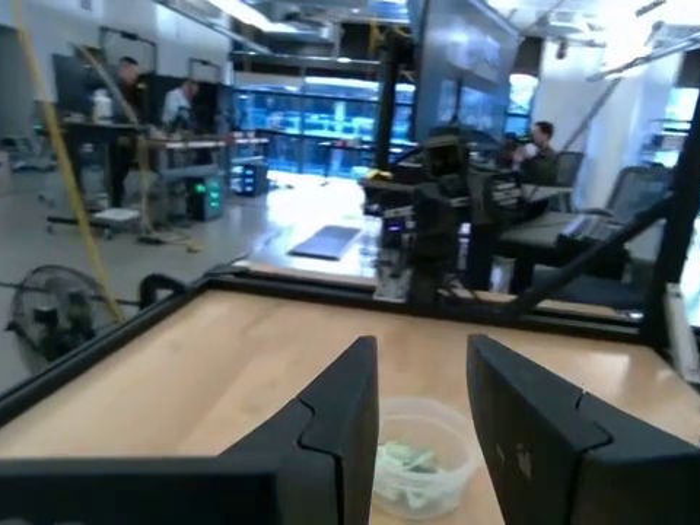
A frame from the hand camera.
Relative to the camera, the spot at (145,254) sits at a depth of 3.70 metres.
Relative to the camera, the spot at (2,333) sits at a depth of 2.45 metres.
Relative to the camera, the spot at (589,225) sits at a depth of 1.14 metres.
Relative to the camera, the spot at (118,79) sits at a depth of 4.47 metres.
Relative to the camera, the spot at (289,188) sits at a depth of 5.10 metres.
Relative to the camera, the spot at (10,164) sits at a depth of 5.44 metres.
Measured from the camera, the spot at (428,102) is 1.26 metres away.
